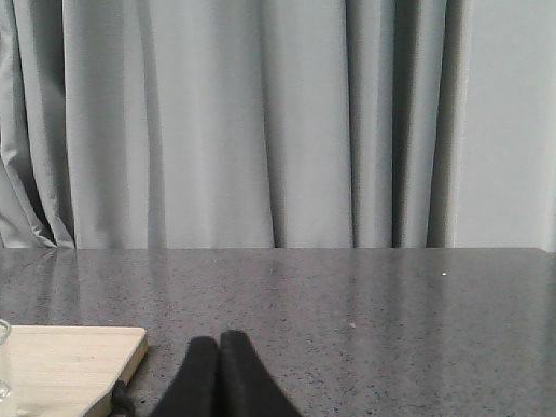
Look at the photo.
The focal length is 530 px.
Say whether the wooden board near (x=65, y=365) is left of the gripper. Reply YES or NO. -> YES
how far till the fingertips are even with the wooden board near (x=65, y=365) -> The approach depth from the fingertips to the wooden board near (x=65, y=365) is about 220 mm.
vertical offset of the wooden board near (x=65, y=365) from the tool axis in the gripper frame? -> In the tool frame, the vertical correction needed to align with the wooden board near (x=65, y=365) is 150 mm down.
